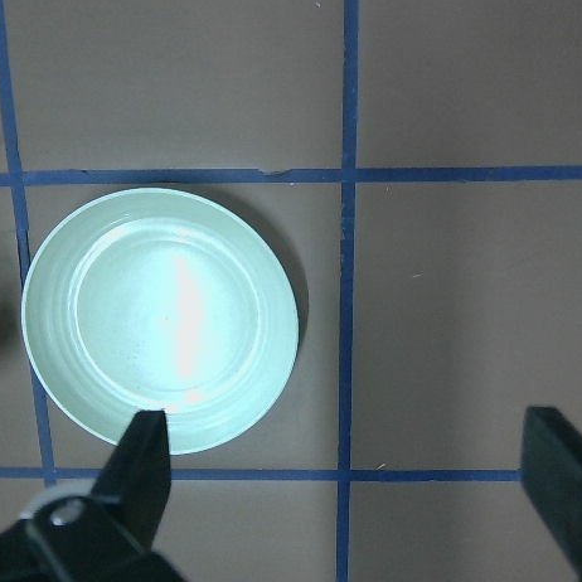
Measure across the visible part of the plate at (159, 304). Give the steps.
Real span ≈ 19.7 cm
Edge pixels: (23, 295), (296, 343)
Span in pixels = √((296 - 23)² + (343 - 295)²) = 277 px
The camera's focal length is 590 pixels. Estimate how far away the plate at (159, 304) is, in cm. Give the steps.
Depth = focal length · real span / span in pixels = 590 · 19.7 / 277 = 42.0 cm
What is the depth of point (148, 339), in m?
0.441
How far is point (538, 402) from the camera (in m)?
0.452
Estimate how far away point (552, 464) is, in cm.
12.7
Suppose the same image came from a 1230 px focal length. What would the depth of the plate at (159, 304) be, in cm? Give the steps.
Depth = focal length · real span / span in pixels = 1230 · 19.7 / 277 = 87.5 cm
